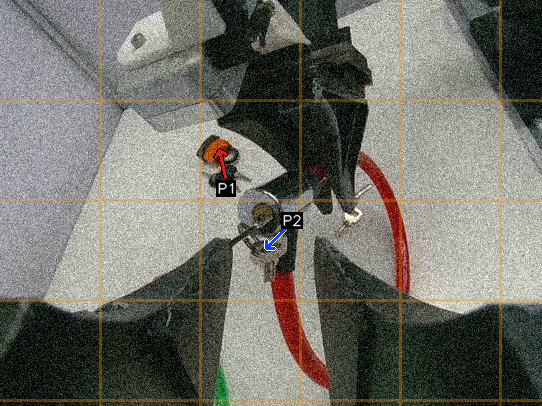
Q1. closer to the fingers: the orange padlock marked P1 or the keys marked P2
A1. The keys.

